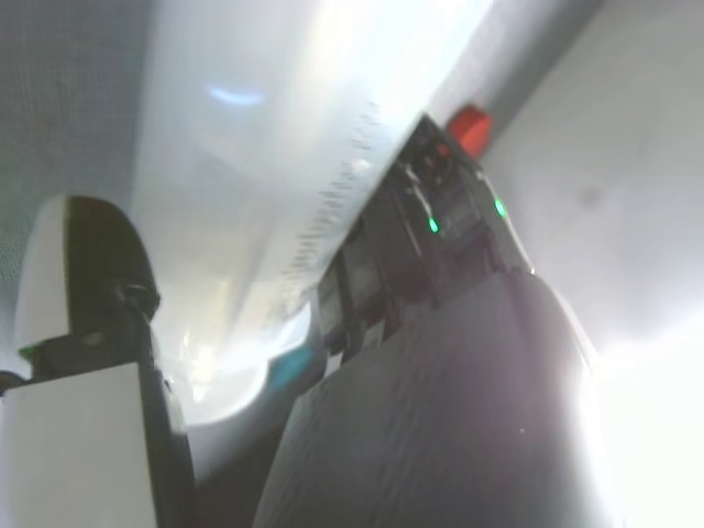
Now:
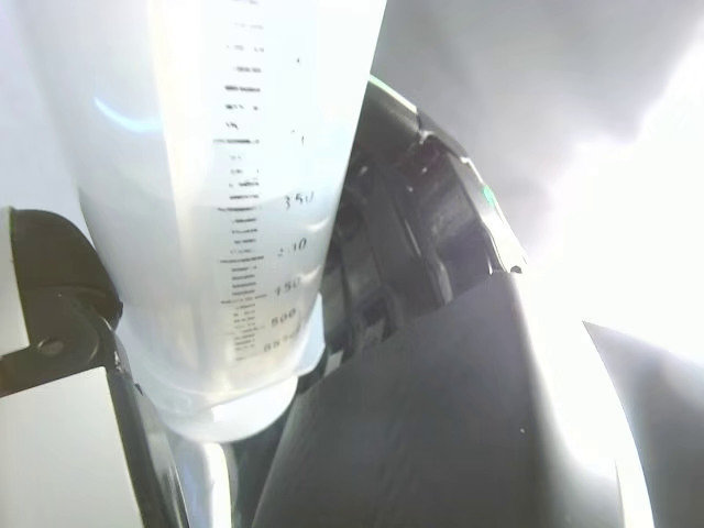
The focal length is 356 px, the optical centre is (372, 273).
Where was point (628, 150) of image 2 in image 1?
[651, 387]
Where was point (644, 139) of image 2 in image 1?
[666, 383]
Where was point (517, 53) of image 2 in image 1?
[580, 282]
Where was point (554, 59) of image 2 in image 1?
[609, 299]
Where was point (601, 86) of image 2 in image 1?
[641, 331]
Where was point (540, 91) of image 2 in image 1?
[591, 317]
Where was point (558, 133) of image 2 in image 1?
[596, 353]
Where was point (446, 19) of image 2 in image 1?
[528, 235]
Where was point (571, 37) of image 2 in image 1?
[627, 288]
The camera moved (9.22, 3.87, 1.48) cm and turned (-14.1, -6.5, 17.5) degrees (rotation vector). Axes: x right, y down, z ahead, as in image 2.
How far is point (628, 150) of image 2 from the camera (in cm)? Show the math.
In image 1: (651, 387)
Lens distortion: small
Corrected for the turn = (651, 387) rotated by (14.1, 6.5, -17.5) degrees = (726, 202)
Parallax in x = 726 − 628 = 98 px
Pixels from centre = 726 − 372 = 354 px
Depth = (focal length × move right − pixels from centre × move ahead) / parallax = (356 × 9.22 − 354 × 1.48) / 98 = (3282.32 − 523.92) / 98 = 2758.4 / 98 = 28.1 cm
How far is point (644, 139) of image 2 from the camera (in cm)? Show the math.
In image 1: (666, 383)
Lens distortion: small
Corrected for the turn = (666, 383) rotated by (14.1, 6.5, -17.5) degrees = (744, 193)
Parallax in x = 744 − 644 = 100 px
Pixels from centre = 744 − 372 = 372 px
Depth = (focal length × move right − pixels from centre × move ahead) / parallax = (356 × 9.22 − 372 × 1.48) / 100 = (3282.32 − 550.56) / 100 = 2731.76 / 100 = 27.3 cm
